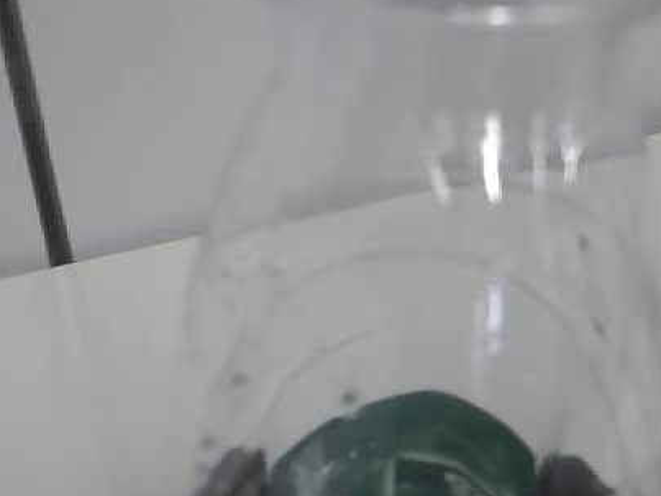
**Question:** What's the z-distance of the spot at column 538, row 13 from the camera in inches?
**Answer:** The camera sees the spot at column 538, row 13 at a depth of 14.5 inches.

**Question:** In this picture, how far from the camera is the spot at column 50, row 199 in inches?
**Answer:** From the look of it, the spot at column 50, row 199 is 12.2 inches from the camera.

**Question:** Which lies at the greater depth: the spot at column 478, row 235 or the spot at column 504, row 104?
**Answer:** As for the spot at column 478, row 235 and the spot at column 504, row 104, the farther away is the spot at column 504, row 104.

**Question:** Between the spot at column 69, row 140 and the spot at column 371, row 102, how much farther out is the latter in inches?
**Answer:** The spot at column 371, row 102 sits deeper in the scene than the spot at column 69, row 140, by 1.9 inches.

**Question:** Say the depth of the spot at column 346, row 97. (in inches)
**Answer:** The z-distance from the camera to the spot at column 346, row 97 is 13.5 inches.

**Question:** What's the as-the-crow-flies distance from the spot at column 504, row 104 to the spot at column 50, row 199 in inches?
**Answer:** The real-world distance between the spot at column 504, row 104 and the spot at column 50, row 199 is approximately 8.1 inches.

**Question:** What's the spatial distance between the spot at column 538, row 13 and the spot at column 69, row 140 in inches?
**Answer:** The straight-line distance between the spot at column 538, row 13 and the spot at column 69, row 140 is 8.3 inches.

